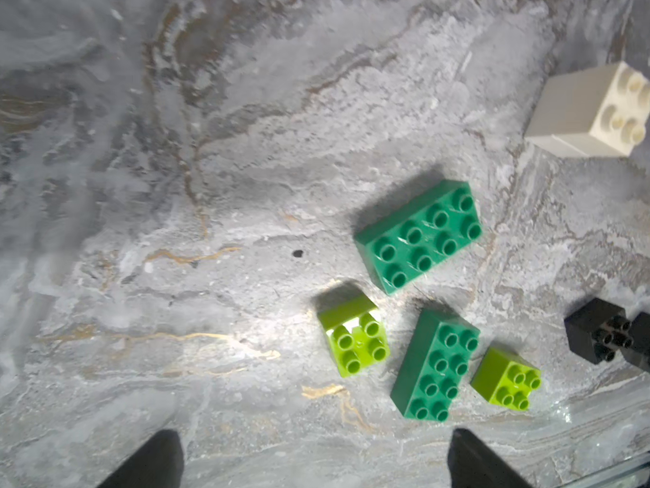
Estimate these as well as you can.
For the lime brick at x=507, y=380 to end up horizontally centred in the image, which way sideways does it need to move?
Answer:
Left.
To bring the lime brick at x=507, y=380 to the dark-green rectangular plastic brick at x=406, y=243, is the motion to the right or to the left in the image?
Answer:
Left.
Is the dark-green rectangular plastic brick at x=406, y=243 less than 8 centimeters in width? True or false?
Answer:
True.
Which way in the image, up or down, should the robot move the lime brick at x=507, y=380 to put it at the dark-green rectangular plastic brick at x=406, y=243?
Answer:
Up.
Is the lime brick at x=507, y=380 thinner than 2 centimeters across? True or false?
Answer:
False.
